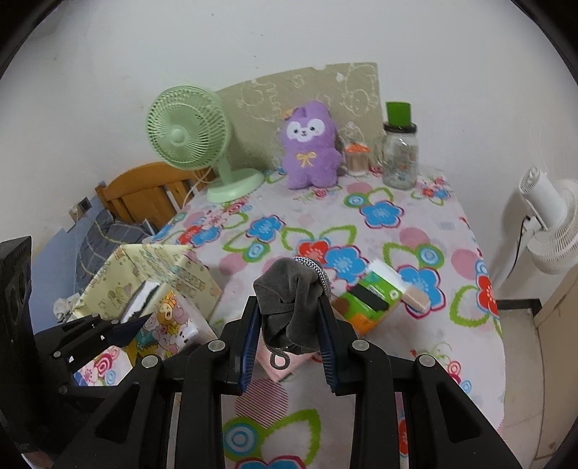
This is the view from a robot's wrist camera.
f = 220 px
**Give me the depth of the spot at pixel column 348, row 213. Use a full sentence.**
The distance from the camera to the spot at pixel column 348, row 213 is 15.8 inches.

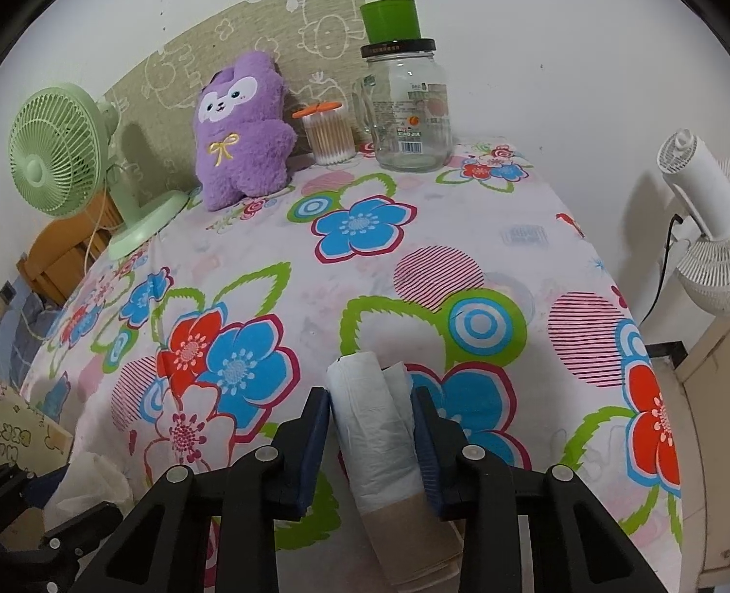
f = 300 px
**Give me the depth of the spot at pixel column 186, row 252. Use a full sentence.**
The distance from the camera to the spot at pixel column 186, row 252 is 10.9 inches.

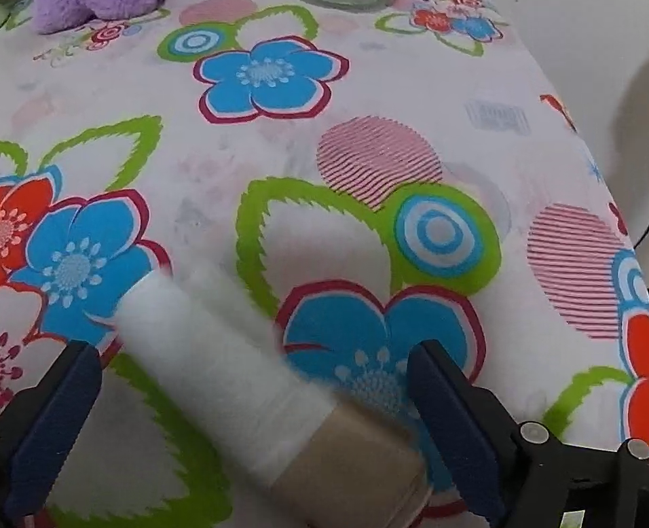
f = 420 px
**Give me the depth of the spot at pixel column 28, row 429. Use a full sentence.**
The distance from the camera to the spot at pixel column 28, row 429 is 2.5 inches.

